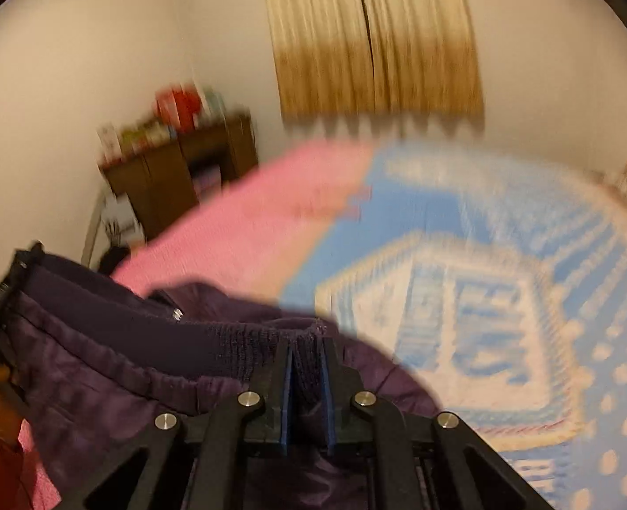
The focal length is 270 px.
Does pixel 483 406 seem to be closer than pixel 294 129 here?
Yes

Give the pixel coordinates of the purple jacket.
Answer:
[93, 369]

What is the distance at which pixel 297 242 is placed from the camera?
1.549 feet

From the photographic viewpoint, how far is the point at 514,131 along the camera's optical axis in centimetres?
126.0

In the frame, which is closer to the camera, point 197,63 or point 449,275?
point 449,275

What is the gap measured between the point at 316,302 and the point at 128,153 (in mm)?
1463

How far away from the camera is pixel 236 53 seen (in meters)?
1.67

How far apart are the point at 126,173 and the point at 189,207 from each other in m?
0.48

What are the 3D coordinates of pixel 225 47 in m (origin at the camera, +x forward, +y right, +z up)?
(1.654, -0.691, 1.704)

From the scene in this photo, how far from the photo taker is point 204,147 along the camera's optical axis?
1629 millimetres

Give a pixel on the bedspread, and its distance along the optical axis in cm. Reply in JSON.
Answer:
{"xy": [490, 325], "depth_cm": 27.5}

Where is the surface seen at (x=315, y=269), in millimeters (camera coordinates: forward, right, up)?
(405, 3, -22)

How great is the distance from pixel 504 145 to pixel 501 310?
1.66 metres

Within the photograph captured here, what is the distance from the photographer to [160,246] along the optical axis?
0.54m

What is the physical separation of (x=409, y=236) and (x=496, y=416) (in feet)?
1.06

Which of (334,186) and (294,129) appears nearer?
(334,186)

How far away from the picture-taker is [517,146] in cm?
130.2

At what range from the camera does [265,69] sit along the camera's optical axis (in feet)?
5.58

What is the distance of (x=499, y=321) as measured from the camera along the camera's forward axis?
0.907 feet
